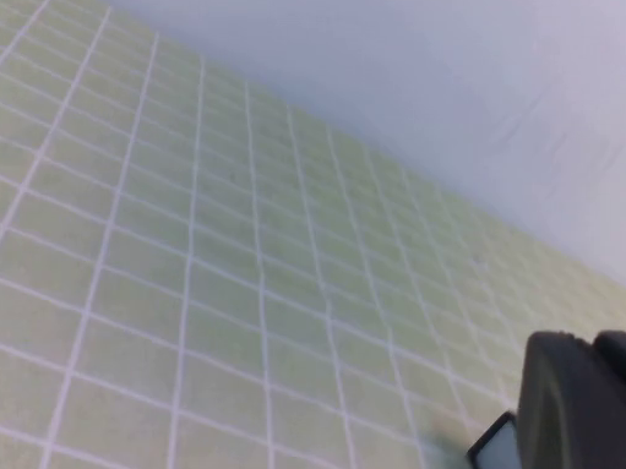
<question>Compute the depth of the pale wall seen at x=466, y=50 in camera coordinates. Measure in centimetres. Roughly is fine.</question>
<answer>The camera sees the pale wall seen at x=466, y=50 at a depth of 82 cm.</answer>
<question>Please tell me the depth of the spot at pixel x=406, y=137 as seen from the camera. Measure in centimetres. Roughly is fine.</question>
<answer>From the lens, the spot at pixel x=406, y=137 is about 86 cm away.</answer>
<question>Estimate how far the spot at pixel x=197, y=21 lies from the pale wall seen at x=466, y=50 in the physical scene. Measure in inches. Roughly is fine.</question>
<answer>In the real scene, the pale wall seen at x=466, y=50 and the spot at pixel x=197, y=21 are separated by 12 in, point to point.</answer>
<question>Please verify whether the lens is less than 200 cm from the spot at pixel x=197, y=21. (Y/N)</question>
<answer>Y</answer>
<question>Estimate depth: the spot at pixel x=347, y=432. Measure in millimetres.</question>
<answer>The spot at pixel x=347, y=432 lies at roughly 397 mm from the camera.</answer>
